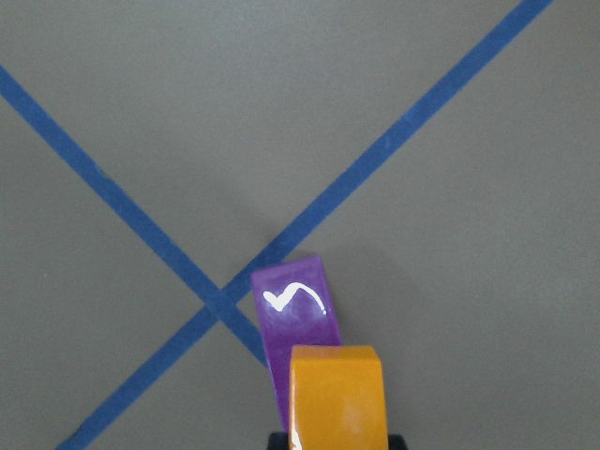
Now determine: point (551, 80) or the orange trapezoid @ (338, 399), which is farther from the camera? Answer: point (551, 80)
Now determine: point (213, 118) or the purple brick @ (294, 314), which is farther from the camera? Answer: point (213, 118)
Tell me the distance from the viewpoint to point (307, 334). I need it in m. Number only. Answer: 0.177
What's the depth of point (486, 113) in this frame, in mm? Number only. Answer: 202
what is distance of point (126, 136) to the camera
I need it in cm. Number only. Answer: 20.8
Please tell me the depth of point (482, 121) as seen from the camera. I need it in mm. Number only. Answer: 202
